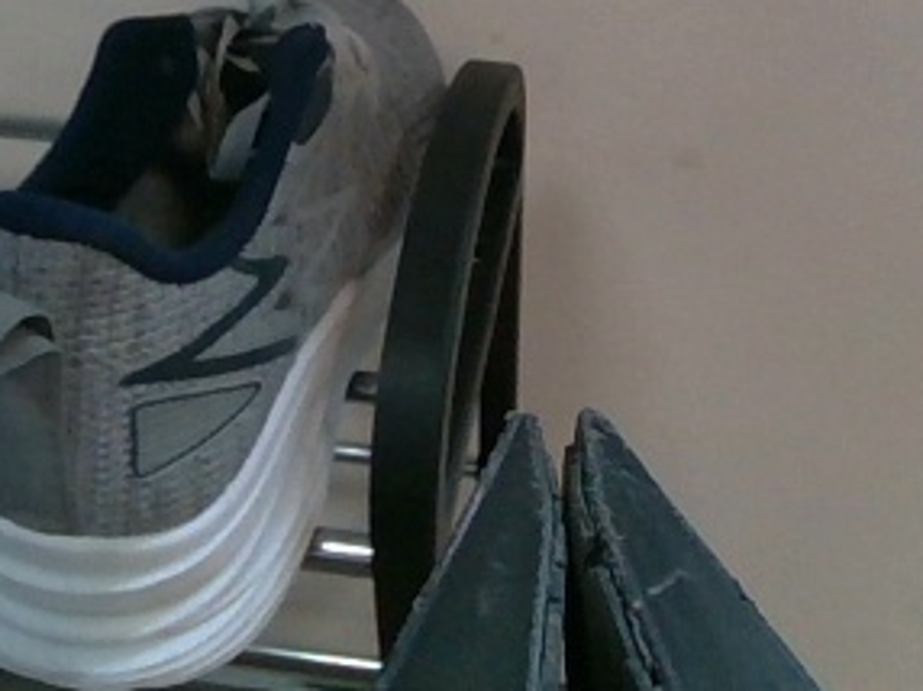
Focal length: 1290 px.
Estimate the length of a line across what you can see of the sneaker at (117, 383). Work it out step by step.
True span ≈ 17.0 cm
Endpoints: (33, 679), (225, 9)
Span in pixels = √((225 − 33)² + (679 − 9)²) = 697 px
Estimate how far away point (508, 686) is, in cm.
6.9
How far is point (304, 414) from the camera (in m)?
0.31
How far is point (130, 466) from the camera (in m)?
0.26
